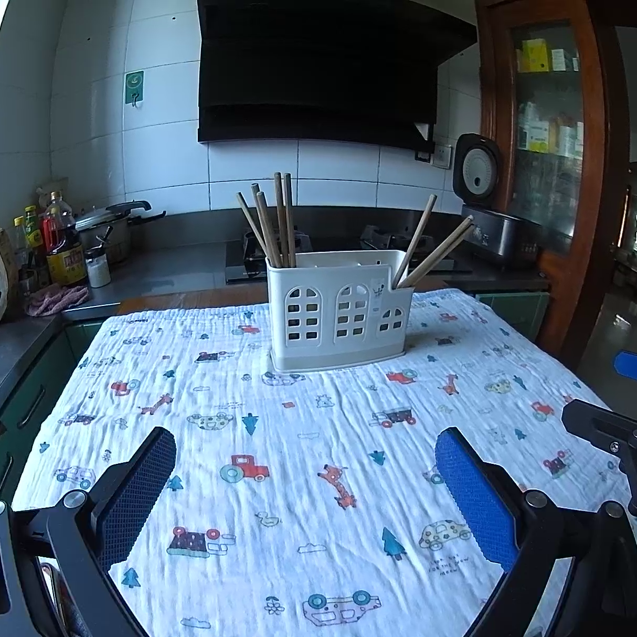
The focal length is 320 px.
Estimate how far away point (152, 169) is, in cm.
97.6
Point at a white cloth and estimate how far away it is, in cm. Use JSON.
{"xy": [306, 545], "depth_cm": 22.2}
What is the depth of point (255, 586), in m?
0.187
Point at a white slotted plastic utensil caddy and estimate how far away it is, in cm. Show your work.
Location: (338, 311)
Edge pixels: (339, 251), (344, 366)
Span in pixels = √((344 - 339)² + (366 - 251)²) = 115 px
True span ≈ 15.8 cm
Depth = focal length · true span / span in pixels = 320 · 15.8 / 115 = 44.0 cm
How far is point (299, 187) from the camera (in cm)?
114.5
